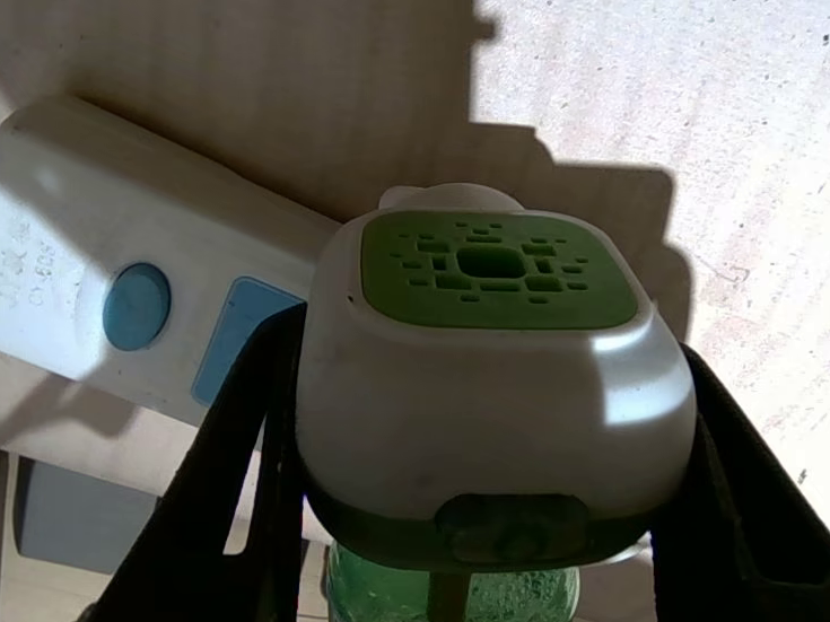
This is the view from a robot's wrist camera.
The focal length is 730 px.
Give your best guess for how wide the round blue button is.
A) 54 mm B) 104 mm C) 15 mm D) 28 mm

C) 15 mm

How far is the round blue button from where the picture was taken?
A) 162 mm B) 56 mm C) 95 mm

A) 162 mm

